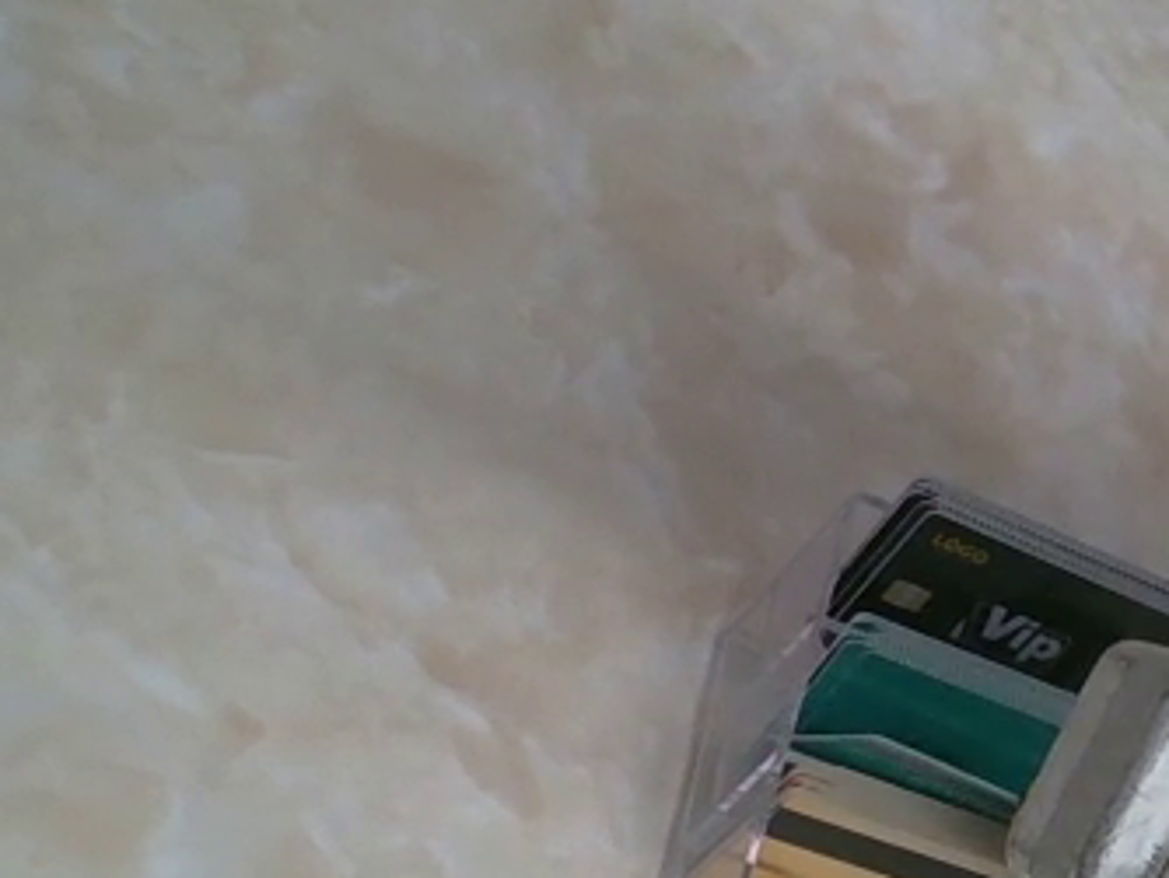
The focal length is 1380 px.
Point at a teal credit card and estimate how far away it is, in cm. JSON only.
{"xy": [936, 718], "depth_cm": 33.5}
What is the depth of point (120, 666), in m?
0.314
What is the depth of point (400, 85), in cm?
39.4
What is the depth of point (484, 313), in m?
0.383
